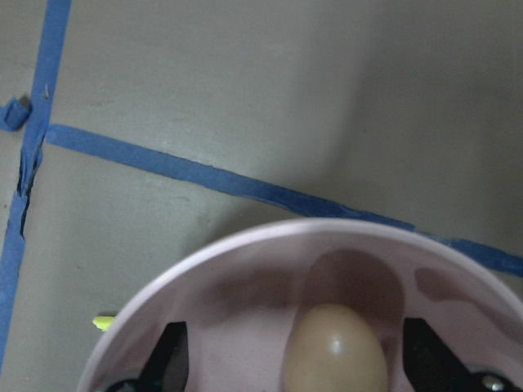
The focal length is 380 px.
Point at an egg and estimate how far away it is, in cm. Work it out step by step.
Position in the image: (333, 351)
Endpoints: (286, 347), (381, 347)
Apparent size = 381 - 286 = 95 px
True size ~ 3.9 cm
Distance = focal length * true size / apparent size = 380 * 3.9 / 95 = 15.6 cm
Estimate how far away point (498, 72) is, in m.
0.164
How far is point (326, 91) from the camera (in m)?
0.165
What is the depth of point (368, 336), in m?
0.152
